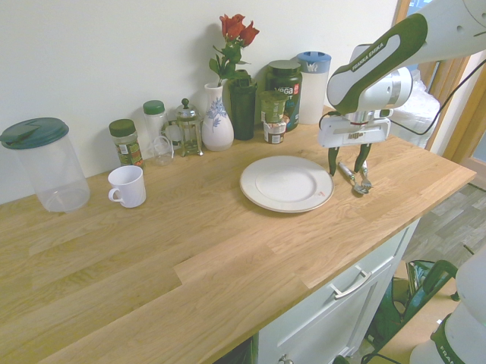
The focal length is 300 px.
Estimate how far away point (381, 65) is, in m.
0.512
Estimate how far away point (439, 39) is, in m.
0.440
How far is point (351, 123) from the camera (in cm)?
77.1
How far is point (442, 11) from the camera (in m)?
0.428
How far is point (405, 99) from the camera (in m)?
0.637
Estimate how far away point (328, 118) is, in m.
0.771
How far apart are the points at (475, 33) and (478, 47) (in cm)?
3.2
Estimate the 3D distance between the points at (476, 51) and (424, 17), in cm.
9.5
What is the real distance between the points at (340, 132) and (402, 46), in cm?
32.7
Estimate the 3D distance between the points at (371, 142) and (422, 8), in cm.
40.5
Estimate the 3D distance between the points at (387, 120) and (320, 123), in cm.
18.1
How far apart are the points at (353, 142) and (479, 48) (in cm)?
38.3
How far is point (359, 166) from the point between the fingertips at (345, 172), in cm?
4.4
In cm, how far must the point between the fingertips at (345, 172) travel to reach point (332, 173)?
4.7
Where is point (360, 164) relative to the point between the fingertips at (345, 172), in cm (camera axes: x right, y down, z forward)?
3.9, -2.4, -1.6
